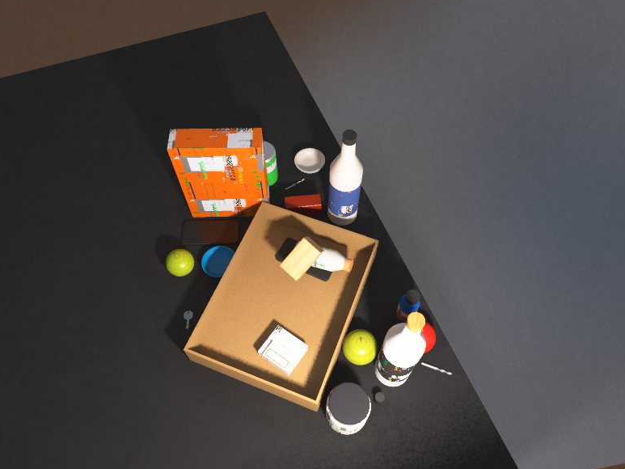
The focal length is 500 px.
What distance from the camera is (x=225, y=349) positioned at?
112.7 centimetres

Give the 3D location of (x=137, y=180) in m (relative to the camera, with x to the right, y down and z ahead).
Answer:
(-0.474, -0.145, 1.364)

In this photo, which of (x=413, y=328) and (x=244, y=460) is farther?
(x=244, y=460)

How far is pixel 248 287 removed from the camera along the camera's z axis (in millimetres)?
1203

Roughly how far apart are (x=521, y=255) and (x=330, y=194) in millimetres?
1148

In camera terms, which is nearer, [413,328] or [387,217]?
[413,328]

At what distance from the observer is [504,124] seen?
237.5 centimetres

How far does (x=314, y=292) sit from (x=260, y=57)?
832 millimetres

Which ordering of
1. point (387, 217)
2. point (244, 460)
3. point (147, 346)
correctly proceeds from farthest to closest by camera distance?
point (387, 217), point (147, 346), point (244, 460)

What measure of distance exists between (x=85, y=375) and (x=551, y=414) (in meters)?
1.477

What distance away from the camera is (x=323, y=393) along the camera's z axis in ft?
3.532

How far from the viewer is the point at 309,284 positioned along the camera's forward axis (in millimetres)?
1208

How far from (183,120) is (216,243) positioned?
43.5cm

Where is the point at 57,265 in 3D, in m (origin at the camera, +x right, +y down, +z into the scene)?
(-0.623, 0.076, 1.235)

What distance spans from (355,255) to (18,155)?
0.977m

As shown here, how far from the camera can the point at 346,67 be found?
2565mm

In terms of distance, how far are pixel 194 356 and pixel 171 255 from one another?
0.255m

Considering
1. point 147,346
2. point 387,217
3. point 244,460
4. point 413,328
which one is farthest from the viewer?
point 387,217

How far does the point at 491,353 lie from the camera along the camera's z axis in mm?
1822

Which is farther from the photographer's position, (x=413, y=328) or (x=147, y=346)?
(x=147, y=346)

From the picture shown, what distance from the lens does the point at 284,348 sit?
110.0cm

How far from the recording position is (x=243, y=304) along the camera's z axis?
1182 mm

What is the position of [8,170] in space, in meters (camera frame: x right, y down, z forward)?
(-0.831, -0.176, 1.381)
